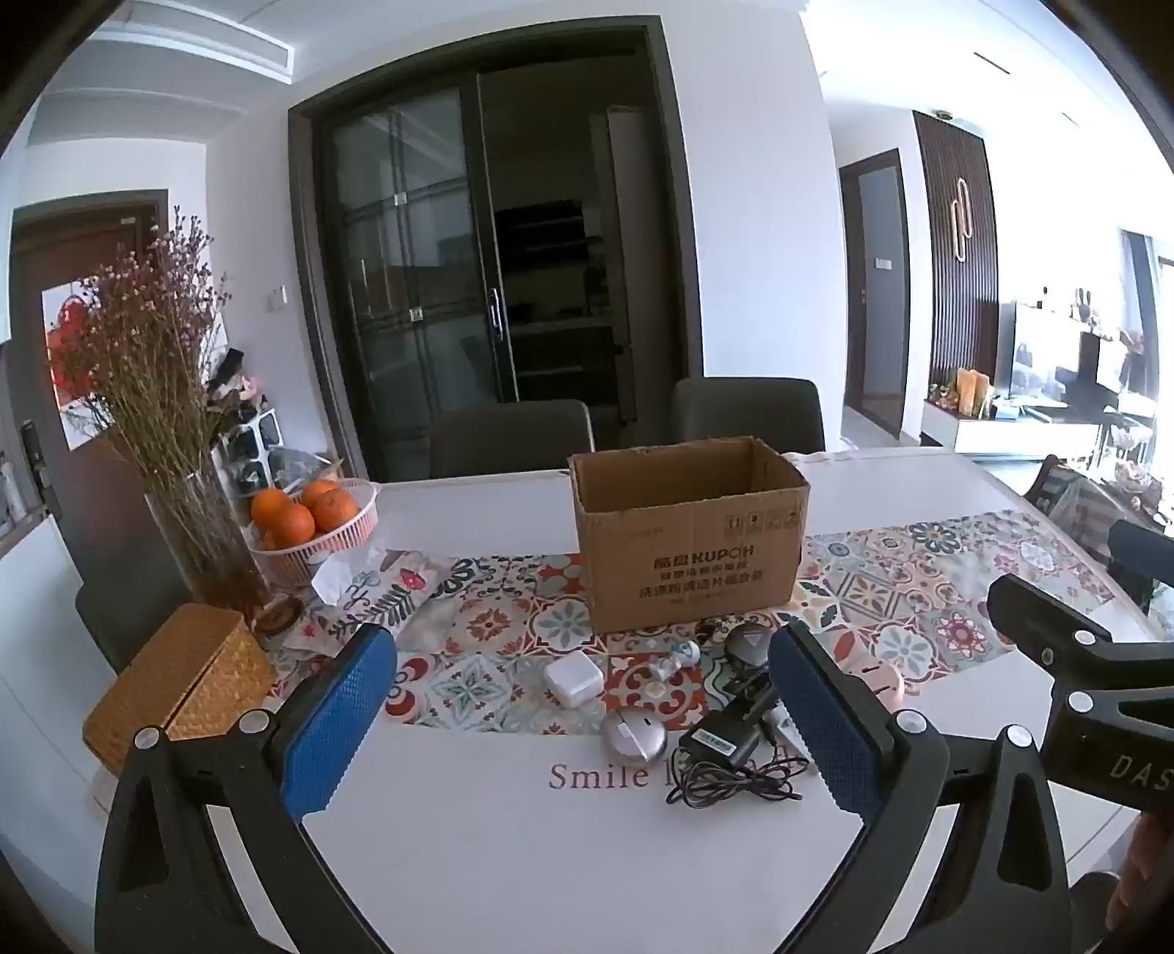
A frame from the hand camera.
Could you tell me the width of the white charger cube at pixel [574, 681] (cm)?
5.0
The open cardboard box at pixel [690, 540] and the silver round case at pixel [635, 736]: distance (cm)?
18.9
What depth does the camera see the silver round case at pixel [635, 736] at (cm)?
32.7
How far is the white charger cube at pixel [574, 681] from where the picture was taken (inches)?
15.2
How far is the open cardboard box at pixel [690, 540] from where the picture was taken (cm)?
42.2
